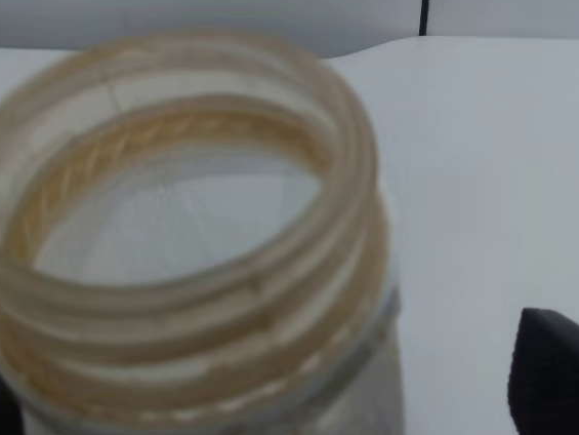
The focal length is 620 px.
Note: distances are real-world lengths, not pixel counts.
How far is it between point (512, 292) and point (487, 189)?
44mm

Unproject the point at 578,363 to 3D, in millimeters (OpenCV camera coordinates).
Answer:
(45, 23, 98)

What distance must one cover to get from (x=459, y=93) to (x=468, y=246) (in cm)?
8.4

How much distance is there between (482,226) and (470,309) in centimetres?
3.4

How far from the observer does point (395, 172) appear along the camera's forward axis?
23.1 cm

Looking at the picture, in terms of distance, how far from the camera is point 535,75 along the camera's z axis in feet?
0.886

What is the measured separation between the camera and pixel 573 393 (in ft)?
0.318

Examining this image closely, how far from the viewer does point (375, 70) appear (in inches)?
10.97

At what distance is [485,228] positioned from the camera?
21.0 cm

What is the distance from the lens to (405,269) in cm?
20.2

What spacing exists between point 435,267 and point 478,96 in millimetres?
94

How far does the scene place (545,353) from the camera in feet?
0.342

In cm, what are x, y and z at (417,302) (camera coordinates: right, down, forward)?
(3.9, 2.6, 19.3)

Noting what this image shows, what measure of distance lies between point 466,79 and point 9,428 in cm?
23.4

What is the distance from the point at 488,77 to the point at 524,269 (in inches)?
4.18

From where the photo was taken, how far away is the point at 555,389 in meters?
0.102

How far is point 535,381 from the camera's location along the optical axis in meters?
0.108

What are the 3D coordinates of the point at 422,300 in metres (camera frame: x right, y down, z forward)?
(0.041, 0.025, 0.193)
